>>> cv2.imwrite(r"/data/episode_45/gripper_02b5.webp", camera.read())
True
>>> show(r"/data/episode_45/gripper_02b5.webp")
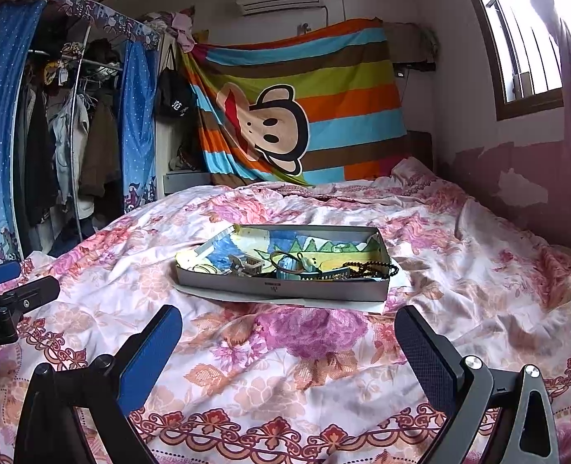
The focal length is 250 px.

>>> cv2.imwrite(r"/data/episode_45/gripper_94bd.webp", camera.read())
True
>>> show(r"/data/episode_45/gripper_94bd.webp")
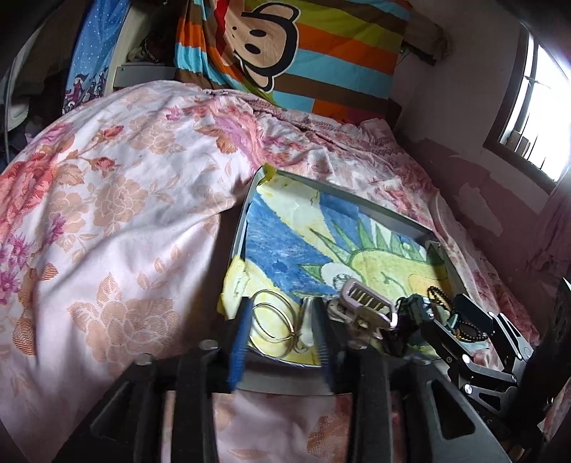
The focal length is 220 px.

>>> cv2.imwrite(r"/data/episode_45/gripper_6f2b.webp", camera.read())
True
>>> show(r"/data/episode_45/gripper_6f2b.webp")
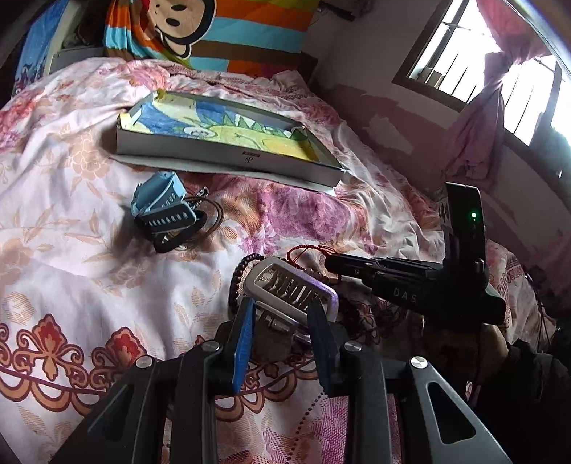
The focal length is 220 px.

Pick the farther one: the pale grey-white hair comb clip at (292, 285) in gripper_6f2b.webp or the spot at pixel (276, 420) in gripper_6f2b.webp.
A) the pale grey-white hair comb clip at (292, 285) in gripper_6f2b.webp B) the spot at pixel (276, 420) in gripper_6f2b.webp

A) the pale grey-white hair comb clip at (292, 285) in gripper_6f2b.webp

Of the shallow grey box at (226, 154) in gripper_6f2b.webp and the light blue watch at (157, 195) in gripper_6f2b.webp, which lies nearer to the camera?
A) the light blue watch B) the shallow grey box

A) the light blue watch

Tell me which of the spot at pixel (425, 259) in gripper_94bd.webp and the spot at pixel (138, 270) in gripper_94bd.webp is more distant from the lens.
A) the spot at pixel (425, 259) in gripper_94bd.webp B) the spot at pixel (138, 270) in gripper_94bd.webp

A) the spot at pixel (425, 259) in gripper_94bd.webp

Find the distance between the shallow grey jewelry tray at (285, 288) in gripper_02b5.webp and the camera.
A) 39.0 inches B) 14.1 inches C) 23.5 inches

B) 14.1 inches

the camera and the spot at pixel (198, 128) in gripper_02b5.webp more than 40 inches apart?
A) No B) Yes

B) Yes

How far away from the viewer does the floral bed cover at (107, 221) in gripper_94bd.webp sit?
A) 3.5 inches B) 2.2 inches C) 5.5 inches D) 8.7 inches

C) 5.5 inches

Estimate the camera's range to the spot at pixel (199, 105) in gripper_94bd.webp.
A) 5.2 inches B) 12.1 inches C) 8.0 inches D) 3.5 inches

B) 12.1 inches

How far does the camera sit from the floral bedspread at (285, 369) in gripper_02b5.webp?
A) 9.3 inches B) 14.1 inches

A) 9.3 inches

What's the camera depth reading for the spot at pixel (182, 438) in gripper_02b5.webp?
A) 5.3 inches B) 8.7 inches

A) 5.3 inches

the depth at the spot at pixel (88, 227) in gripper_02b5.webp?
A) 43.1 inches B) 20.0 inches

A) 43.1 inches

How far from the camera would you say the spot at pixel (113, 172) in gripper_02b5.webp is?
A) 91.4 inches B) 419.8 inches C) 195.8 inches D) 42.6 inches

D) 42.6 inches

